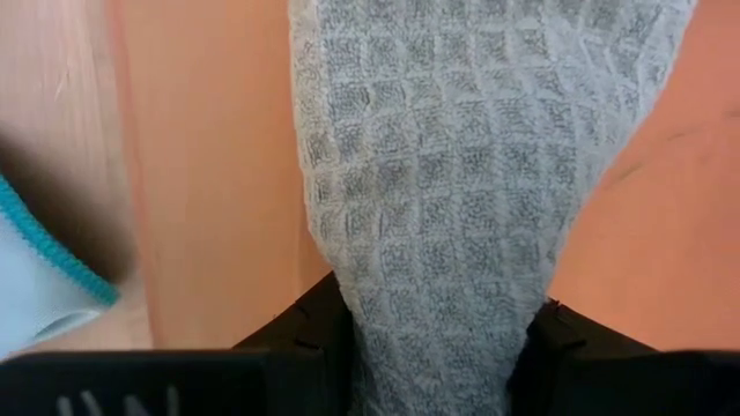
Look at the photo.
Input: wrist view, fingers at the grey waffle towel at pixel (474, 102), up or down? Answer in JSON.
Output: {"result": "up"}
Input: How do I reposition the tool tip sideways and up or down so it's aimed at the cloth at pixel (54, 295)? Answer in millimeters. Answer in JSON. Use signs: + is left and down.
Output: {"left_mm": 100, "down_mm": 3}
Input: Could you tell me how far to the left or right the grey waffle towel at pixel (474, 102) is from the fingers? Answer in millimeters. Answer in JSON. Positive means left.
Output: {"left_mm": -10}
